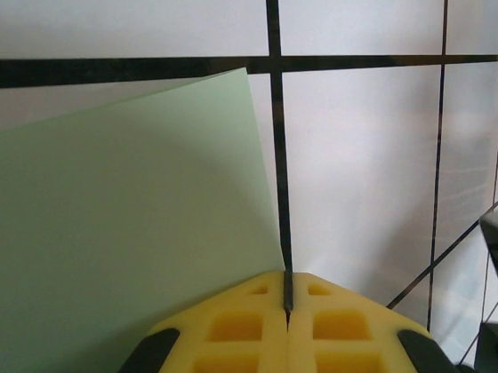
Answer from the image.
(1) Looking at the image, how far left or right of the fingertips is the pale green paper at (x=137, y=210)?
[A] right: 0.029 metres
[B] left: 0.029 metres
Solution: [B] left: 0.029 metres
